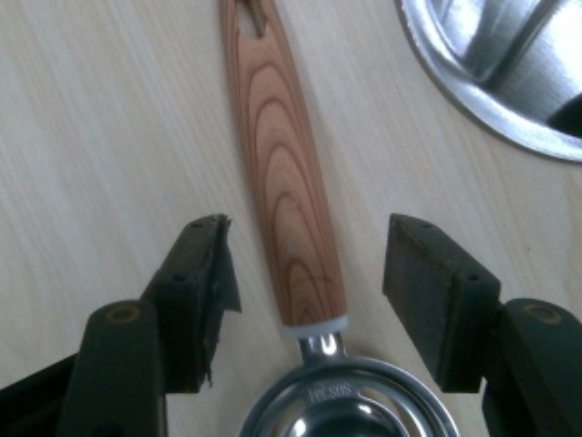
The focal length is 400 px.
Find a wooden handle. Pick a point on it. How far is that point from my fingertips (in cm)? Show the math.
Where the fingertips would meet: at (301, 241), depth ≈ 11.2 cm
Wooden handle: at (270, 106), depth ≈ 12.5 cm
Forward = object depth - fingertip depth = 12.5 - 11.2 = 1.3 cm
Right of the fingertips ≈ -0.9 cm
Down from the fingertips ≈ -4.2 cm
Total distance = sqrt(forward^2 + right^2 + down^2) = sqrt(1.3^2 + (-0.9)^2 + (-4.2)^2) = 4.5 cm
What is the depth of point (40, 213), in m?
0.143
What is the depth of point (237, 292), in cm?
14.4
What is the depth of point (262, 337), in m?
0.145
